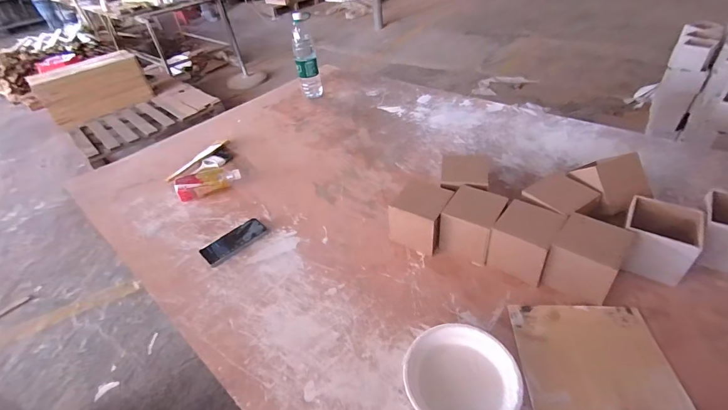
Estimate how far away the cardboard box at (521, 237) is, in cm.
73.7
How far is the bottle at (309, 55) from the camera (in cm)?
145.9
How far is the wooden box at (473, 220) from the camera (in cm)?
79.5
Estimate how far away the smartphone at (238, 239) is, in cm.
89.6
